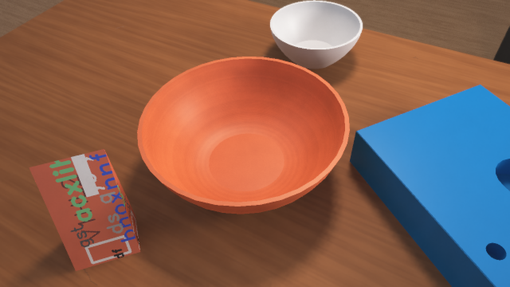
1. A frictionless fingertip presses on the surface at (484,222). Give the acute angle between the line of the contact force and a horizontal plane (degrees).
90
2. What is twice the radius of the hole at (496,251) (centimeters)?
1
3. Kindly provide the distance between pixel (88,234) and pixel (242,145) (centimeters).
13
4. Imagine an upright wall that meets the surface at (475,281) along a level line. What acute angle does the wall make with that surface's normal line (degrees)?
90
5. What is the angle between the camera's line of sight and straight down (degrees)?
43
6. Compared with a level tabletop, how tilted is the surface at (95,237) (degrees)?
67
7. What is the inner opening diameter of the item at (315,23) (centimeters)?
8
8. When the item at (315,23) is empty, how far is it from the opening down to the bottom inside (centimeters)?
3
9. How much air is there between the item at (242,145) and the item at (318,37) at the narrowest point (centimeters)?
4
